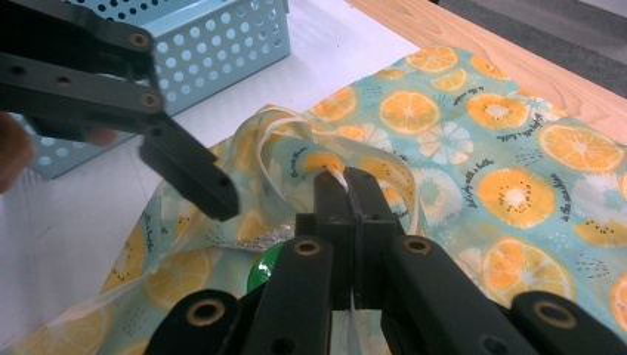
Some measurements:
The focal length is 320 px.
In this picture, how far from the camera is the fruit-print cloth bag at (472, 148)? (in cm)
about 25.0 cm

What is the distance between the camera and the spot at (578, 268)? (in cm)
about 19.5 cm

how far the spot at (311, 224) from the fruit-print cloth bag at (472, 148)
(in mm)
about 206 mm

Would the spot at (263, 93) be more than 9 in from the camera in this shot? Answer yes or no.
yes

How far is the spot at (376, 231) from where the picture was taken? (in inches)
about 3.1 in

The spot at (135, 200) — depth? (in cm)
about 26.7 cm

